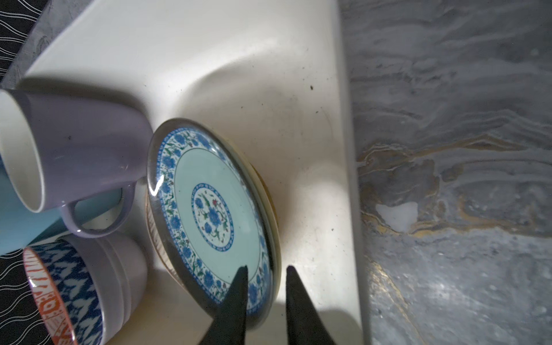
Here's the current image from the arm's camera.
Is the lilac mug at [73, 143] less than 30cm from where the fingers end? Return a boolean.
true

